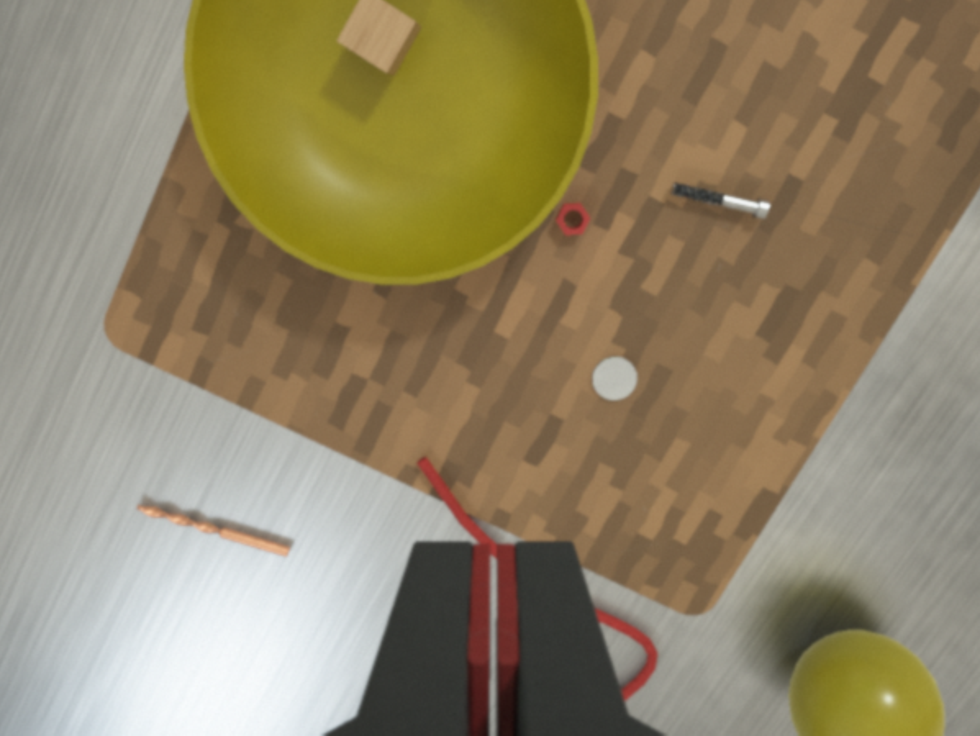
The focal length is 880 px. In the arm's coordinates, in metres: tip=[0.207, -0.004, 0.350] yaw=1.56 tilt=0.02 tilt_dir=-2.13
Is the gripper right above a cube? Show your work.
Cube: pixel (379, 33)
Spot straight below the gripper: (509, 242)
Gap right in the picture ~ -0.050 m
Gap up in the picture ~ 0.084 m
Picture right, in the arm's axes = (cos(yaw), sin(yaw)) = (cos(1.56), sin(1.56)) = (0.011, 1.000)
Picture up, in the arm's axes = (-sin(yaw), cos(yaw)) = (-1.000, 0.011)
Move = gap right * picture right + gap up * picture up = -0.050 * (0.011, 1.000) + 0.084 * (-1.000, 0.011) = (-0.085, -0.049) m
New position = tip + move = (0.207, -0.004) + (-0.085, -0.049) = (0.122, -0.053) m
Distance to move = sqrt((-0.085)**2 + (-0.049)**2) = 0.098 m
Lined up (within 0.02 m)? 0.098 >= 0.02, so no
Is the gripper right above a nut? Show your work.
Nut: pixel (577, 228)
Spot straight below the gripper: (509, 242)
Gap right in the picture ~ 0.030 m
Gap up in the picture ~ 0.007 m
Picture right, in the arm's axes = (cos(yaw), sin(yaw)) = (cos(1.56), sin(1.56)) = (0.011, 1.000)
Picture up, in the arm's axes = (-sin(yaw), cos(yaw)) = (-1.000, 0.011)
Move = gap right * picture right + gap up * picture up = 0.030 * (0.011, 1.000) + 0.007 * (-1.000, 0.011) = (-0.007, 0.030) m
New position = tip + move = (0.207, -0.004) + (-0.007, 0.030) = (0.200, 0.026) m
Distance to move = sqrt((-0.007)**2 + 0.030**2) = 0.031 m
Lined up (within 0.02 m)? 0.031 >= 0.02, so no
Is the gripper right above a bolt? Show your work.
Bolt: pixel (723, 200)
Spot straight below the gripper: (509, 242)
Gap right in the picture ~ 0.091 m
Gap up in the picture ~ 0.019 m
Picture right, in the arm's axes = (cos(yaw), sin(yaw)) = (cos(1.56), sin(1.56)) = (0.011, 1.000)
Picture up, in the arm's axes = (-sin(yaw), cos(yaw)) = (-1.000, 0.011)
Move = gap right * picture right + gap up * picture up = 0.091 * (0.011, 1.000) + 0.019 * (-1.000, 0.011) = (-0.018, 0.091) m
New position = tip + move = (0.207, -0.004) + (-0.018, 0.091) = (0.189, 0.087) m
Distance to move = sqrt((-0.018)**2 + 0.091**2) = 0.093 m
Lined up (within 0.02 m)? 0.093 >= 0.02, so no
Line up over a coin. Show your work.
Coin: pixel (615, 377)
Spot straight below the gripper: (509, 242)
Gap right in the picture ~ 0.049 m
Gap up in the picture ~ -0.060 m
Picture right, in the arm's axes = (cos(yaw), sin(yaw)) = (cos(1.56), sin(1.56)) = (0.011, 1.000)
Picture up, in the arm's axes = (-sin(yaw), cos(yaw)) = (-1.000, 0.011)
Move = gap right * picture right + gap up * picture up = 0.049 * (0.011, 1.000) + (-0.060) * (-1.000, 0.011) = (0.061, 0.048) m
New position = tip + move = (0.207, -0.004) + (0.061, 0.048) = (0.268, 0.044) m
Distance to move = sqrt(0.061**2 + 0.048**2) = 0.078 m
Lined up before moving (within 0.02 m)? 0.078 >= 0.02, so no
